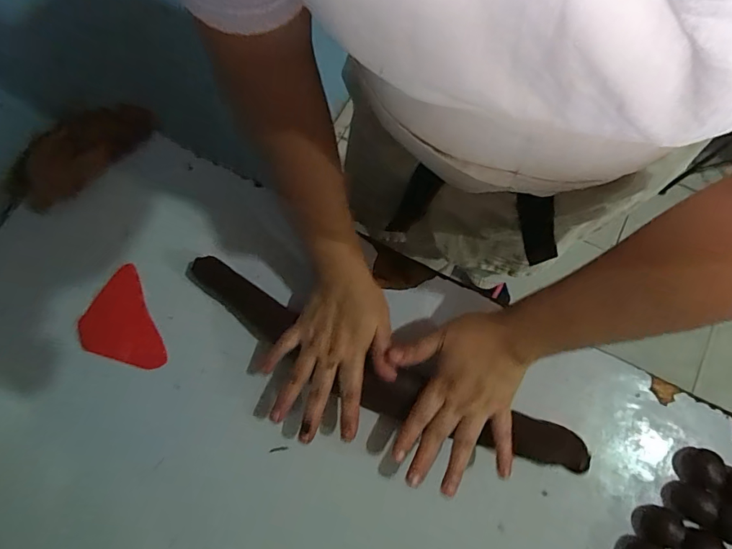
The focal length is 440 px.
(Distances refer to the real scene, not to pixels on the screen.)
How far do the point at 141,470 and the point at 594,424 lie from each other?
495 millimetres

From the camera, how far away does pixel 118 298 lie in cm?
56.1

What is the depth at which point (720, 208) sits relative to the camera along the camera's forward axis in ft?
1.008

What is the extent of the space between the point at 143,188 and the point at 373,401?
446 mm

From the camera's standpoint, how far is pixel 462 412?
0.440m

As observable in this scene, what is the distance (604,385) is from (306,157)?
40.7 cm

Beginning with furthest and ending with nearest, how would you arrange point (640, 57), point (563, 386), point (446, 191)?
point (563, 386), point (446, 191), point (640, 57)

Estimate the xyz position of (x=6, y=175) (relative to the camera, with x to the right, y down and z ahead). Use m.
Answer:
(-0.482, -0.133, 0.600)

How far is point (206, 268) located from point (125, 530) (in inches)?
11.52

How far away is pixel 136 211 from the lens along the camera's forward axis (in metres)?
0.626

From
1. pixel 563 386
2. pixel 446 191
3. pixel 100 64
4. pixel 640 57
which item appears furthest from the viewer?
pixel 100 64

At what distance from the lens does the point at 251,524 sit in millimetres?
474

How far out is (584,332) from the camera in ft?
1.252

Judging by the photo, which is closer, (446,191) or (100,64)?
(446,191)

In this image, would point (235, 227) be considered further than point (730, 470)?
Yes

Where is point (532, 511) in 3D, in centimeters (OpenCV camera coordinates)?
(17.4, 24.8, 45.9)

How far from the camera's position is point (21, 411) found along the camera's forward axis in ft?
1.724

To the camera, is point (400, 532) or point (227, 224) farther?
point (227, 224)

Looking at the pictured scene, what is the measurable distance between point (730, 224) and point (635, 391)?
254mm

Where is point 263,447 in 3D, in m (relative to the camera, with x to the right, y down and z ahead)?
(-0.115, 0.194, 0.495)

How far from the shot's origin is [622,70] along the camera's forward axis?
0.635 ft

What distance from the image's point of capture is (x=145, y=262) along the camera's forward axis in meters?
0.580

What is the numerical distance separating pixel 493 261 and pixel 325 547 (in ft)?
1.421
